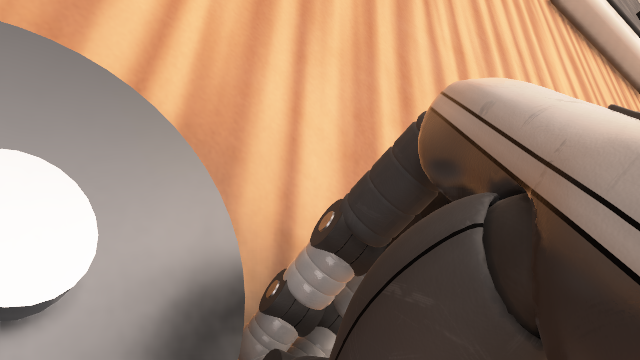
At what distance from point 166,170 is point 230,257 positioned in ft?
0.096

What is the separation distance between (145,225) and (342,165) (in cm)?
13.0

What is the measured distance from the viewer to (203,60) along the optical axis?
227 millimetres

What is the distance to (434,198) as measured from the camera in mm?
157

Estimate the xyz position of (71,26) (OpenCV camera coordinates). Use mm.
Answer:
(-84, -52, 190)

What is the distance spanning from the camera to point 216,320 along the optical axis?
0.139 metres

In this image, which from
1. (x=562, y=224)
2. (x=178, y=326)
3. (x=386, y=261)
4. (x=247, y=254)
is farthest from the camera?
(x=247, y=254)

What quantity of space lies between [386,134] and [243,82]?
9.2 cm

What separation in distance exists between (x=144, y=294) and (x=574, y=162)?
0.316ft

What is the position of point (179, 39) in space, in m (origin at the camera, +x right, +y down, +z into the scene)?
(-0.056, -0.056, 0.224)

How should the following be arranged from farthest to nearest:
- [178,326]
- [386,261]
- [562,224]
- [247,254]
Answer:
[247,254] > [178,326] > [386,261] > [562,224]

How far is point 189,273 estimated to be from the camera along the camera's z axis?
0.462ft

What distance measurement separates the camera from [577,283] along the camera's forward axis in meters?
0.067

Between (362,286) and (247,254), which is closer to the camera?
(362,286)

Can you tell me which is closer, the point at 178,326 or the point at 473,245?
the point at 473,245

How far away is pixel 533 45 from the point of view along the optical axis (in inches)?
24.13

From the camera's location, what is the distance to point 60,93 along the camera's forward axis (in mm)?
142

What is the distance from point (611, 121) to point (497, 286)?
0.031m

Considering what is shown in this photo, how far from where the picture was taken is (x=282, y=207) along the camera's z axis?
0.215 metres

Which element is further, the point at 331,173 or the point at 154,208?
the point at 331,173

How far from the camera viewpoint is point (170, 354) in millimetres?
127

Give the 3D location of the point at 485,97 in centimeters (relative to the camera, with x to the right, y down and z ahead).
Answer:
(3.3, -1.6, 11.3)

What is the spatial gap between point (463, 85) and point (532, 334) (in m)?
0.061
